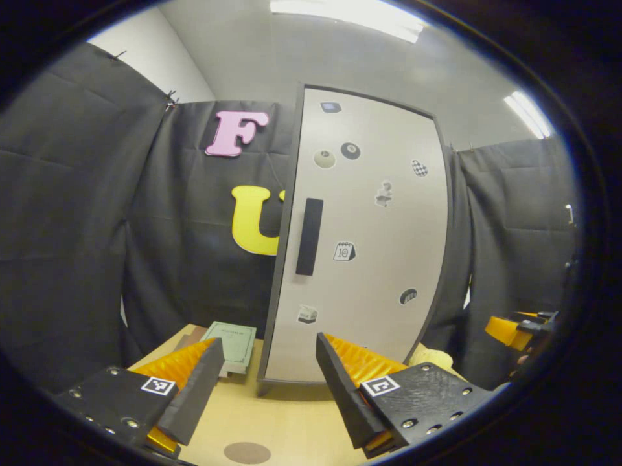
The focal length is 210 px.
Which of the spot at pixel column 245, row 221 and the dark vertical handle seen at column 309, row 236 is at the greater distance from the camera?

the spot at pixel column 245, row 221

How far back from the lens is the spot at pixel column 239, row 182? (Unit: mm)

883 millimetres

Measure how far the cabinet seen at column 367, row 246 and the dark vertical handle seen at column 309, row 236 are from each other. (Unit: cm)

12.2 centimetres

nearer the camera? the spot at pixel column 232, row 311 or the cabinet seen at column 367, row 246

the cabinet seen at column 367, row 246

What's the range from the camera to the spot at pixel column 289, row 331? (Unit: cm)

38.7 centimetres

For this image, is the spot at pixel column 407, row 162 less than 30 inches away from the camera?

yes

